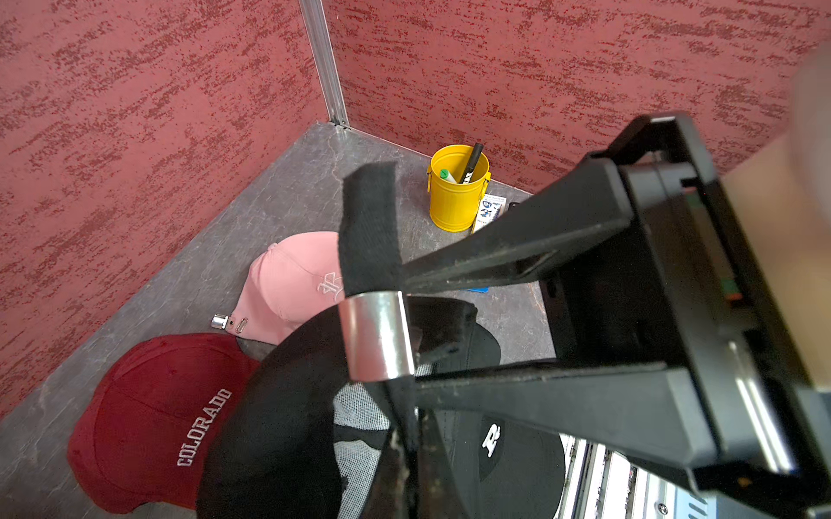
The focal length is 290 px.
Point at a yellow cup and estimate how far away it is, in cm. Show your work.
Position in the image: (454, 199)
Edges: (427, 188), (486, 188)
Size in the image = 486 - 427 = 59 px
Physical size ~ 9.9 cm
Depth = focal length * physical size / size in the image = 290 * 9.9 / 59 = 48.7 cm
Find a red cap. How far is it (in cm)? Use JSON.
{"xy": [165, 398], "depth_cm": 31.7}
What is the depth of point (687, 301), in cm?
7.7
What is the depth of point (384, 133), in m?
0.77
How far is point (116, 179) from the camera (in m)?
0.43
